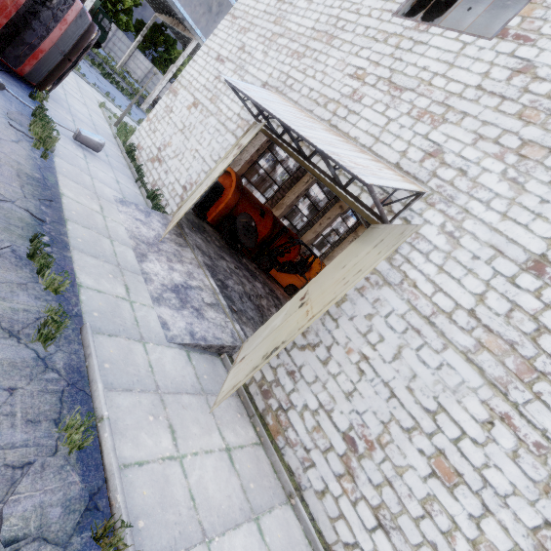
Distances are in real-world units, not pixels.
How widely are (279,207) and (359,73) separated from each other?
12697mm

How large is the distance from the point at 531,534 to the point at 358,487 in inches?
86.4

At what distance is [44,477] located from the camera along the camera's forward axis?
104 inches

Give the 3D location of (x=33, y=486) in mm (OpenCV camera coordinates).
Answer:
(-2092, 1824, 2549)

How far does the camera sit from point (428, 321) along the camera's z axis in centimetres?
538

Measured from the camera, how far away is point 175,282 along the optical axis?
7436mm

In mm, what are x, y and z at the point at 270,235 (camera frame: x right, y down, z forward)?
(-274, -2009, 16113)

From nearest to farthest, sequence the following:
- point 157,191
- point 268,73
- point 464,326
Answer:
point 464,326 < point 268,73 < point 157,191

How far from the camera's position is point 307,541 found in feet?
15.3

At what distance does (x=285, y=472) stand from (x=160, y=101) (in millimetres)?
14862

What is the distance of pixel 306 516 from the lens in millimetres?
4850

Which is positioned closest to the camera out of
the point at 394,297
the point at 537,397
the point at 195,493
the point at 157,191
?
the point at 195,493

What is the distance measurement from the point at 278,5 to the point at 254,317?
428 inches

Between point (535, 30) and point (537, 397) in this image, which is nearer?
point (537, 397)

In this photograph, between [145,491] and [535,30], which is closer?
[145,491]

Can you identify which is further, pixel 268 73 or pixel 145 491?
pixel 268 73

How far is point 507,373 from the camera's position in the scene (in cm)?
461

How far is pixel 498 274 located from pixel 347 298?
2.47 m

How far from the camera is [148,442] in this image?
3.83 metres

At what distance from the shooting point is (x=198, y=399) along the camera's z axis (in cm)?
518

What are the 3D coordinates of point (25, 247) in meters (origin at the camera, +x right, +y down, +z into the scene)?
(-3.87, -0.43, 4.74)

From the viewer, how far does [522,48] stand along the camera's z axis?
6.24 metres

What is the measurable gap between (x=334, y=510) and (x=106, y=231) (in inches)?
284
